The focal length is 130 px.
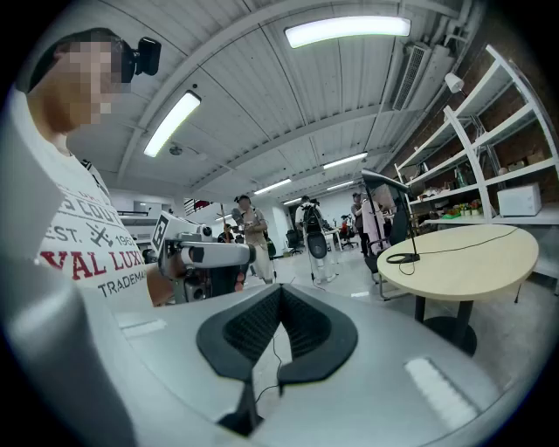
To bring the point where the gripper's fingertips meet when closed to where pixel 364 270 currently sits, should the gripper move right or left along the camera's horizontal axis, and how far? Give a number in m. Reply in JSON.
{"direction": "right", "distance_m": 1.631}

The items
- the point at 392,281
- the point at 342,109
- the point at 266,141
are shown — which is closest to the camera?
the point at 392,281

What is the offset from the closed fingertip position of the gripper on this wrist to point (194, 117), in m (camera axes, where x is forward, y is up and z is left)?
(1.274, 1.539, 1.268)

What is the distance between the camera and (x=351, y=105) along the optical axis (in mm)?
1706

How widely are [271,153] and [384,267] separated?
3007 millimetres

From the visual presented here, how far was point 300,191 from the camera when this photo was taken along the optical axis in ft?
18.12

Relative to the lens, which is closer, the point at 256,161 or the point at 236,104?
the point at 236,104

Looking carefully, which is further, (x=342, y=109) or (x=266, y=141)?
(x=266, y=141)

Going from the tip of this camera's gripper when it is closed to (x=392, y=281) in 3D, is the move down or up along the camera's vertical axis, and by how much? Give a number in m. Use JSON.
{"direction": "down", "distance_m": 0.227}

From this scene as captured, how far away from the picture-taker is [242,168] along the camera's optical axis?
3176 mm

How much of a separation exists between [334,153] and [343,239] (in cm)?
309.5

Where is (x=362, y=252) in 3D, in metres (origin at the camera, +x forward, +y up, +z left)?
(3.478, -0.934, -2.307)

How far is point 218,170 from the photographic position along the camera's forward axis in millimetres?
2859

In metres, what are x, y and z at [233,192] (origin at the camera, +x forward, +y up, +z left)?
(4.523, 1.027, 1.790)

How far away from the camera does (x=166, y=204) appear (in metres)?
2.89

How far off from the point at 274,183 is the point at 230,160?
55.99 inches

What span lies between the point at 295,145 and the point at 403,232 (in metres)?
2.64

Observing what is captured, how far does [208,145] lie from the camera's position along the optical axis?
2.05m

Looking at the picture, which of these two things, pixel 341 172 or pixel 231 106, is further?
pixel 341 172

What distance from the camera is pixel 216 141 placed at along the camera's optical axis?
6.659 ft

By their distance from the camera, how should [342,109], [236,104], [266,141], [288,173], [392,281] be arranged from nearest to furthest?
[392,281] < [236,104] < [342,109] < [266,141] < [288,173]

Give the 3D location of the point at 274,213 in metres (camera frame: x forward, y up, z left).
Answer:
(5.380, 0.309, 0.354)

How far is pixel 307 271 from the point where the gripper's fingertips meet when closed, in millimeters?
3396

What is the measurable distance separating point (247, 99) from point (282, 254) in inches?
203.75

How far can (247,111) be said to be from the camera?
5.228 feet

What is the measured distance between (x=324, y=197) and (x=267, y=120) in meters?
3.92

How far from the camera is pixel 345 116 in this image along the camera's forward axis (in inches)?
73.76
